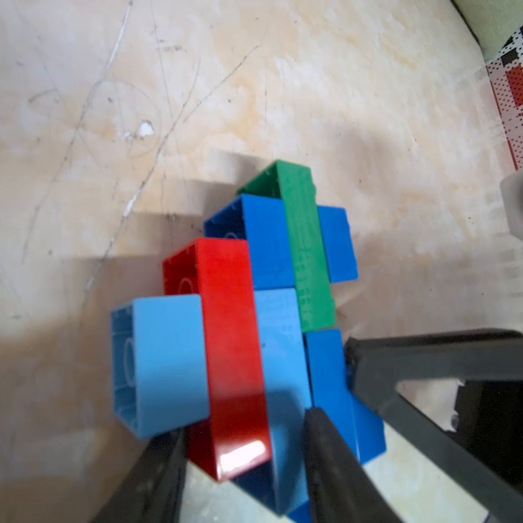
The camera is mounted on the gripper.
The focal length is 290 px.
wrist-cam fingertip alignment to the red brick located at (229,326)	4 mm left, 32 mm up
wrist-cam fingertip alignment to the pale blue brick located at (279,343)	12 mm right, 21 mm up
